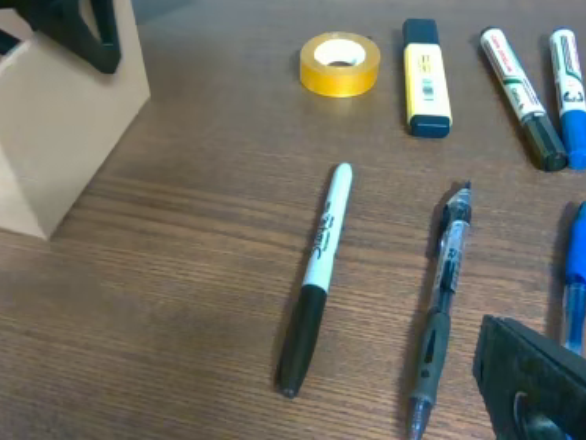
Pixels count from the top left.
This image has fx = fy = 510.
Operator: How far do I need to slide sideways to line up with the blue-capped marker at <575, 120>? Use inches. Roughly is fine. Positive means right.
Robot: 8
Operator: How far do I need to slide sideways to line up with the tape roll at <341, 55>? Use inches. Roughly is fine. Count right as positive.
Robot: 3
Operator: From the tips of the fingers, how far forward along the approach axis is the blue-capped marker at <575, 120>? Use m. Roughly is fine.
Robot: 0.21
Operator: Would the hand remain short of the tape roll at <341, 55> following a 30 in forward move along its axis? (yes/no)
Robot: No
